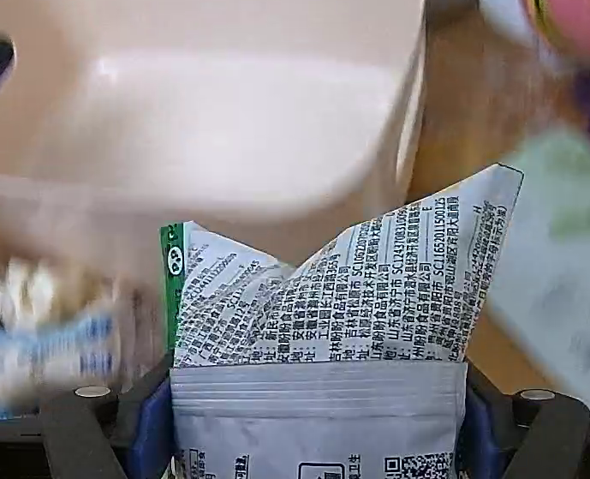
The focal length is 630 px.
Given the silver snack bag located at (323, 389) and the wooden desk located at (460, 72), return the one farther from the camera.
The wooden desk.
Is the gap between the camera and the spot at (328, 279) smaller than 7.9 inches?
Yes.
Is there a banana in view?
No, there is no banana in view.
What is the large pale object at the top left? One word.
Bin
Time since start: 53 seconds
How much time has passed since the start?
53 seconds have passed since the start.
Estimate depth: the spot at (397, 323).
Around 4.1 inches.
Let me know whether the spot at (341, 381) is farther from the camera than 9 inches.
No.
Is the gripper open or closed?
The gripper is closed around a printed packet.
